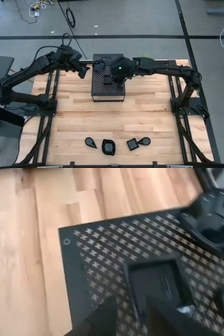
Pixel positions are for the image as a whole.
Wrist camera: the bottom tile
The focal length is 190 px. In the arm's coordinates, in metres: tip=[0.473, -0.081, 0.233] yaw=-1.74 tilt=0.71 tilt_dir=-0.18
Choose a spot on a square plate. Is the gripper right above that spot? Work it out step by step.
Square plate: at (153, 281)
Going straight down, the gripper lands at: (124, 320)
Gap right in the image ≈ 0.033 m
Gap up in the image ≈ 0.040 m
Image right, in the arm's axes = (cos(yaw), sin(yaw)) = (cos(-1.74), sin(-1.74)) = (-0.168, -0.986)
Image up, in the arm's axes = (-sin(yaw), cos(yaw)) = (0.986, -0.168)
Move = gap right × image right + gap up × image up = 0.033 × (-0.168, -0.986) + 0.040 × (0.986, -0.168) = (0.034, -0.039) m
Target = tip + move = (0.473, -0.081) + (0.034, -0.039) = (0.507, -0.120) m
Length of the move = √(0.034² + (-0.039)²) = 0.052 m
Lined up (within 0.02 m)? 0.052 ≥ 0.02, so no
